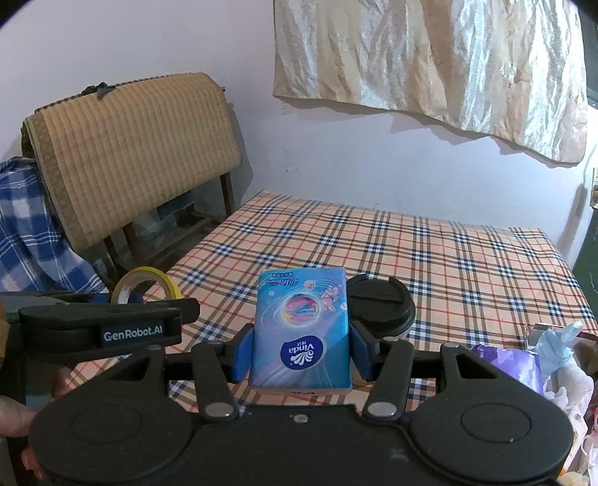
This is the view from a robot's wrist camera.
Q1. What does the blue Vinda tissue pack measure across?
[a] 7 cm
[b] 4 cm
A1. [b]

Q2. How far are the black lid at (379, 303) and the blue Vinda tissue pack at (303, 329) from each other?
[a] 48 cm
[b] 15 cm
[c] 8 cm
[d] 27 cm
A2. [b]

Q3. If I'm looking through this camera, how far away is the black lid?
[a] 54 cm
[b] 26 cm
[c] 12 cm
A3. [b]

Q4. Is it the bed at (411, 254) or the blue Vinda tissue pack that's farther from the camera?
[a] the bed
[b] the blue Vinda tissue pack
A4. [a]

